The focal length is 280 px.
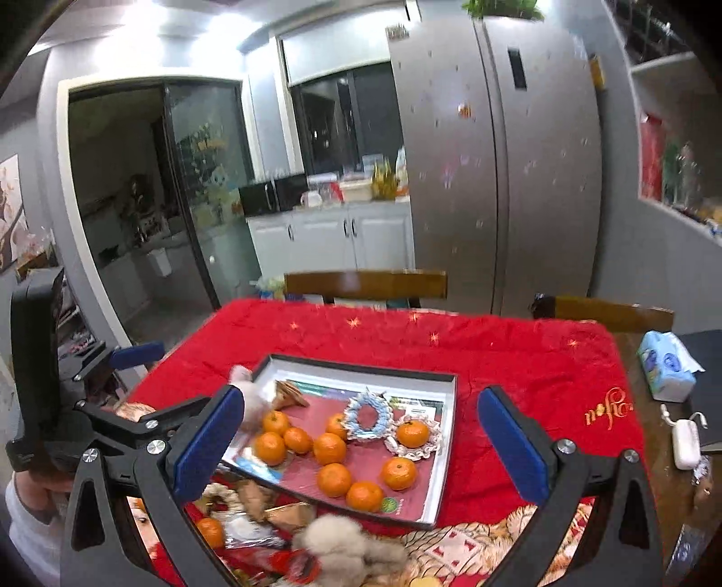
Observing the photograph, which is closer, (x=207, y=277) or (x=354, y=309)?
(x=354, y=309)

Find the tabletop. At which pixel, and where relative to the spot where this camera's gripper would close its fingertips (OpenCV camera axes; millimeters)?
[519, 357], offset (266, 50, 277)

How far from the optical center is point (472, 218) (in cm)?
108.1

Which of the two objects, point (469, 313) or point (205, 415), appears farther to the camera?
point (469, 313)

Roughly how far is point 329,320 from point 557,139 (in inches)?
44.03

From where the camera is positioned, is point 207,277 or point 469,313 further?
point 207,277

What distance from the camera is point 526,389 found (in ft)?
1.13

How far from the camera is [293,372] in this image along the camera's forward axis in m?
0.45

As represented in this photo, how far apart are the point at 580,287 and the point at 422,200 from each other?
86.3 cm

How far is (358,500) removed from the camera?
227mm

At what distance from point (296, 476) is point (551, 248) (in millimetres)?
1243

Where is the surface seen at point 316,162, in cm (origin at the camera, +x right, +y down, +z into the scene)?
(-35.9, -117.6, 204.1)

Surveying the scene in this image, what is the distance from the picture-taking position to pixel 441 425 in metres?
0.32

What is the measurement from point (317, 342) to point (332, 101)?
204.2cm

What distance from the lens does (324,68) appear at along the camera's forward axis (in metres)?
1.53

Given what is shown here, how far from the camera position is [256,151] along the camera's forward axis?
2.00 meters

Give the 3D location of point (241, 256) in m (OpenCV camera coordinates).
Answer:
(-0.990, -0.413, 2.133)

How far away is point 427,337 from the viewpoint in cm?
49.5
